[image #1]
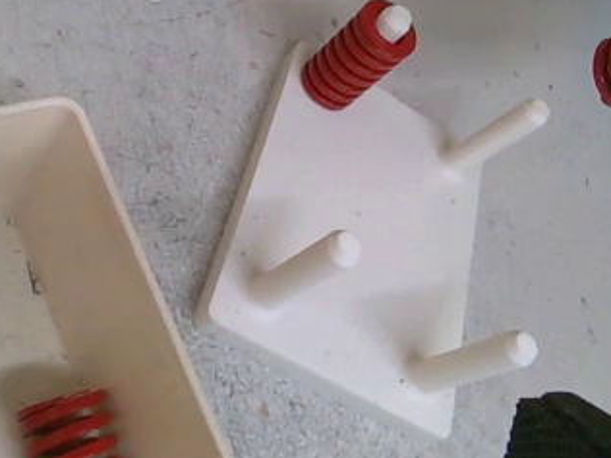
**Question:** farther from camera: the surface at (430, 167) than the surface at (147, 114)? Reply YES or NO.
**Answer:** YES

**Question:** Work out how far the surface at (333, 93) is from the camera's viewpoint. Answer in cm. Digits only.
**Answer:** 35.7

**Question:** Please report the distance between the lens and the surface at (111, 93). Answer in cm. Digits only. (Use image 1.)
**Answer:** 32.2

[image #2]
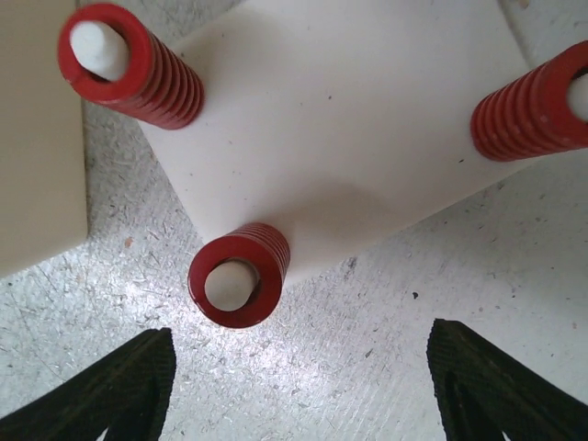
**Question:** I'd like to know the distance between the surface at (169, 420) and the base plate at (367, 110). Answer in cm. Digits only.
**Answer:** 18.7

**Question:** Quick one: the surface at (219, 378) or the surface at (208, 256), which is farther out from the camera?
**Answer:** surface at (219, 378)

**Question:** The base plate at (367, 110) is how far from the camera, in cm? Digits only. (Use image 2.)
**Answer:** 16.3

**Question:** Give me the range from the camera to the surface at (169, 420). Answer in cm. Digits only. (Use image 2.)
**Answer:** 18.8

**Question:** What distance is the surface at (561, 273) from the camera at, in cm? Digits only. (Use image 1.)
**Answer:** 44.0

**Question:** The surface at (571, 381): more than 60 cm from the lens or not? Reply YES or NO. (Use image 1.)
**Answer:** NO

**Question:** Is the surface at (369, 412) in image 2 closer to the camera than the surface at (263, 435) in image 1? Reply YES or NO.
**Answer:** YES

